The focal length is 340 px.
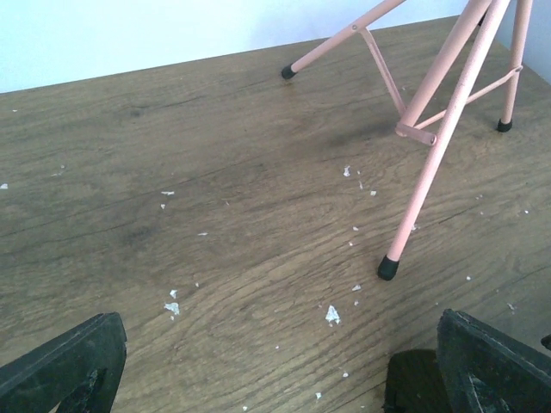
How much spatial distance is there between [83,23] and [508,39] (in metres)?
0.82

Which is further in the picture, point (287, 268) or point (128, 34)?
point (128, 34)

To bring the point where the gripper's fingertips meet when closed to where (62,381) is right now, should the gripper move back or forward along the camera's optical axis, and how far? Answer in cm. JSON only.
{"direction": "back", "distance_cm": 2.6}

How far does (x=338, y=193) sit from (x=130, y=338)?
289mm

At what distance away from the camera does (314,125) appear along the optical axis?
50.0cm

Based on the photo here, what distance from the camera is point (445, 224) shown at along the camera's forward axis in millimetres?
434

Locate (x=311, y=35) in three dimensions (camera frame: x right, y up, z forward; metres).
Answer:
(0.059, 0.317, 0.611)

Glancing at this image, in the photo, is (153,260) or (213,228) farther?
(213,228)

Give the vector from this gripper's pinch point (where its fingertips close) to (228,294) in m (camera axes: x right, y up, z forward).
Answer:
(-0.053, -0.054, 0.258)

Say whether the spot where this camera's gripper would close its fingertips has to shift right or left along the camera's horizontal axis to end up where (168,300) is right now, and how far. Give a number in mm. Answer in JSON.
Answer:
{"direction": "left", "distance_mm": 113}

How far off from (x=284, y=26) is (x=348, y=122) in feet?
0.69

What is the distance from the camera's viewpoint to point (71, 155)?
1.374 feet

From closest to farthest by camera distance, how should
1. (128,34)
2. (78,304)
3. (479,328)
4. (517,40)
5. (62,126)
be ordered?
(479,328), (78,304), (517,40), (62,126), (128,34)

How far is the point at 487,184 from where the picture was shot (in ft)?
1.58

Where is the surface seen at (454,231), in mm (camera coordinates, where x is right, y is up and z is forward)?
(225, -28, 431)

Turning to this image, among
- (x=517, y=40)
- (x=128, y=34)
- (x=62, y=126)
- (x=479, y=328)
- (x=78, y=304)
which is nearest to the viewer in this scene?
(x=479, y=328)

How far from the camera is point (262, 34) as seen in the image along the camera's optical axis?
0.56m

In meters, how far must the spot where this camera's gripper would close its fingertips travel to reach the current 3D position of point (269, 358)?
0.26

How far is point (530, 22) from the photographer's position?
686 millimetres

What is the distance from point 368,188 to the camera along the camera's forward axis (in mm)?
450

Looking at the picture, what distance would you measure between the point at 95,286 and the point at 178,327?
0.314ft

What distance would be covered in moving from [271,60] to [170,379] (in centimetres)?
49.3

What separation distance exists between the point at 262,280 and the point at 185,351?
10.3 centimetres

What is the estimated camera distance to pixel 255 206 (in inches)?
16.29

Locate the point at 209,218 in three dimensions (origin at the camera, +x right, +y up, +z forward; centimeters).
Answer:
(-8.1, -1.1, 39.6)

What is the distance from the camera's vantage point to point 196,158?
44.1 cm

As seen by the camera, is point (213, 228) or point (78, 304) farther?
point (213, 228)
